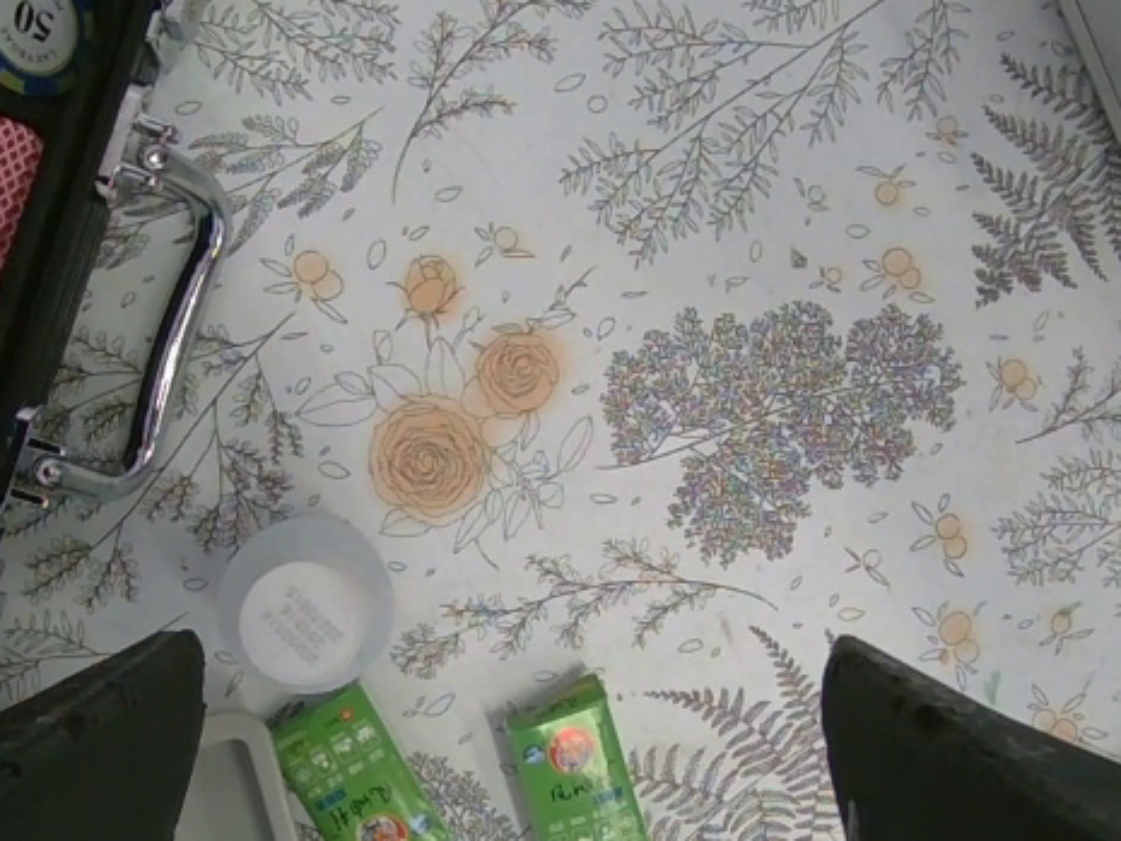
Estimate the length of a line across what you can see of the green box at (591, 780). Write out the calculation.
Actual size ≈ 3.4 cm
Endpoints: (527, 799), (627, 770)
Apparent size = √((627 − 527)² + (799 − 770)²) = 104 px
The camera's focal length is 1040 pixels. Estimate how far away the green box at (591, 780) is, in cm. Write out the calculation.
Depth = focal length × actual size ÷ apparent size = 1040 × 3.4 ÷ 104 = 34.0 cm
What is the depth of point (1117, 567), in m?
0.383
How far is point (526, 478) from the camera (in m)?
0.345
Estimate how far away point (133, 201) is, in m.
0.320
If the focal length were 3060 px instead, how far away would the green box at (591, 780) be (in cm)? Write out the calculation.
Depth = focal length × actual size ÷ apparent size = 3060 × 3.4 ÷ 104 = 100.0 cm
